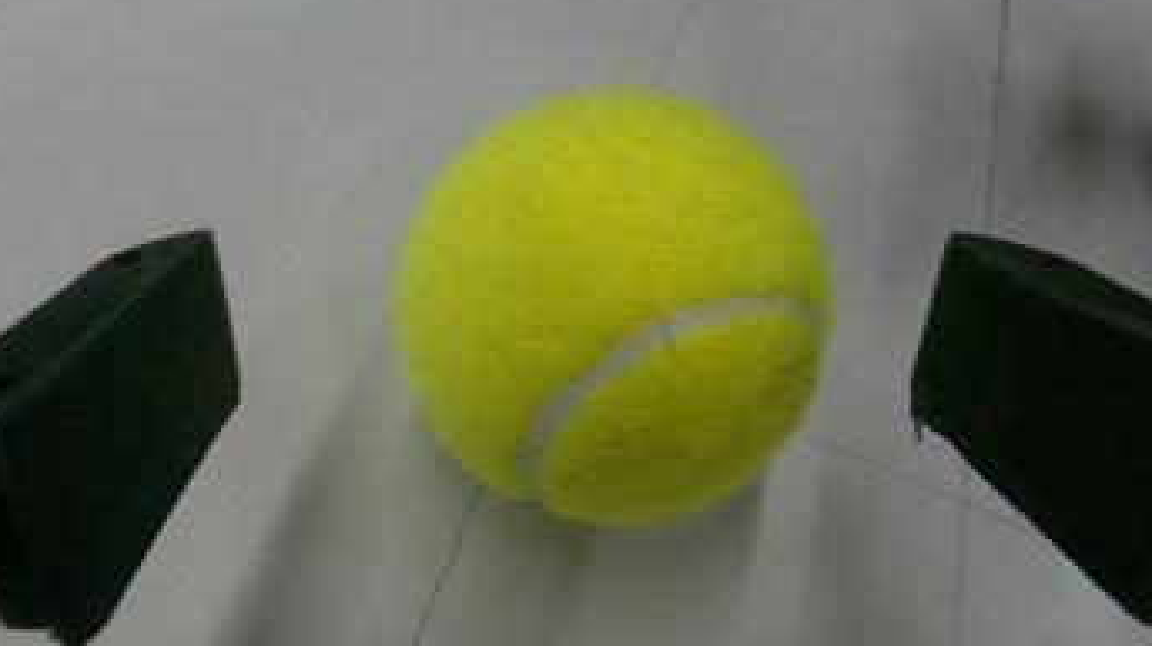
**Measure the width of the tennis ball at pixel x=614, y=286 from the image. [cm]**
5.8cm.

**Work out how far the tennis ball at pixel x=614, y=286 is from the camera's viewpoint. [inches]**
3.3in.

